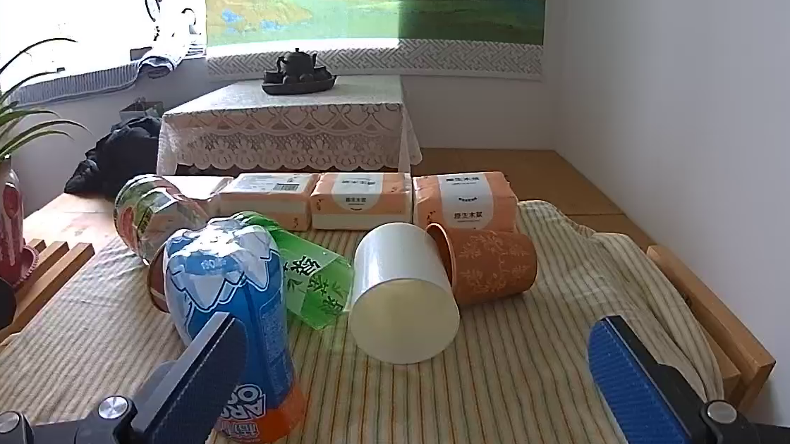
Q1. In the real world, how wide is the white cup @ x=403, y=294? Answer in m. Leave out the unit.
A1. 0.07

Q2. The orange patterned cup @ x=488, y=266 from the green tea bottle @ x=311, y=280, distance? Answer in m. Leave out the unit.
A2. 0.14

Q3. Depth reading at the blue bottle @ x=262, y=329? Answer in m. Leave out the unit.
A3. 0.20

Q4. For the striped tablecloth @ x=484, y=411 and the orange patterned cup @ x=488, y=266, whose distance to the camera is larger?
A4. orange patterned cup

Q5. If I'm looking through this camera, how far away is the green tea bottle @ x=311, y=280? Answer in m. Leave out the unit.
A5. 0.30

